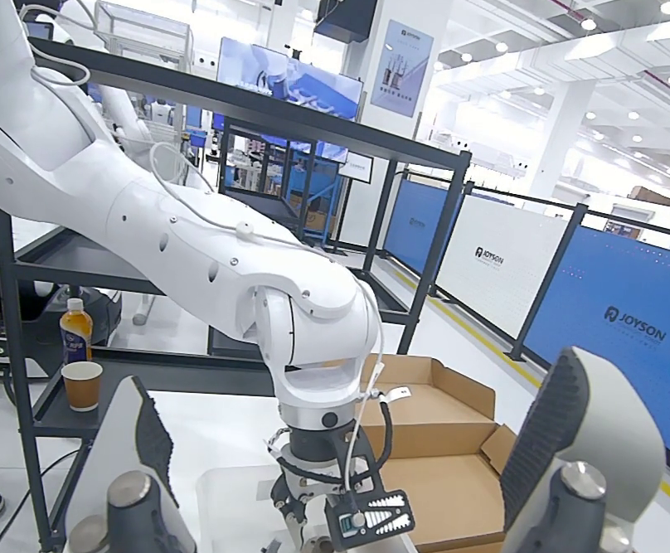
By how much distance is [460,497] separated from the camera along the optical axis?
518 millimetres

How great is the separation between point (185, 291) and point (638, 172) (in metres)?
7.354

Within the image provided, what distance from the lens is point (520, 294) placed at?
2469 mm

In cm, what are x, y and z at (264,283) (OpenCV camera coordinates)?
(-5.7, 0.9, 32.6)

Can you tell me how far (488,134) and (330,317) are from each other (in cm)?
648.9

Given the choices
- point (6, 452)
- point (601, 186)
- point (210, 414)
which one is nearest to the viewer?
point (210, 414)

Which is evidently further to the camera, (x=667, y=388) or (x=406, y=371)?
(x=667, y=388)

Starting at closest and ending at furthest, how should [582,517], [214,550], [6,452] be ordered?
[582,517] → [214,550] → [6,452]

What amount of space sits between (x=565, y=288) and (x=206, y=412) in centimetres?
218.7

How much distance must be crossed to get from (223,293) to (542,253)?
2.451m

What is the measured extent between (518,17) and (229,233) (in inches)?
210.88

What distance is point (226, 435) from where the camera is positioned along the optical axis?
0.554 m

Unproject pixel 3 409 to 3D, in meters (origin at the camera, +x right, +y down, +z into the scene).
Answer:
(-1.286, 0.517, 1.531)

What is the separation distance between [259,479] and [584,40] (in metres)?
5.795

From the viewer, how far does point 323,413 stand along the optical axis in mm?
345

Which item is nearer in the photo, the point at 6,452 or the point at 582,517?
the point at 582,517

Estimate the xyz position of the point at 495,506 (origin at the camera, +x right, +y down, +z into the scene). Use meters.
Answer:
(0.225, 0.330, 0.512)

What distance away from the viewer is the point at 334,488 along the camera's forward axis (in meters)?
0.338

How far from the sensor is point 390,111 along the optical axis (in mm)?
2414

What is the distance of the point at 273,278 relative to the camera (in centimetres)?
32.5

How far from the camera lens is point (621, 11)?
13.364 ft

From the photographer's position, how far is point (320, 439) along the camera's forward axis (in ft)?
1.147

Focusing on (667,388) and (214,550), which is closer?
(214,550)
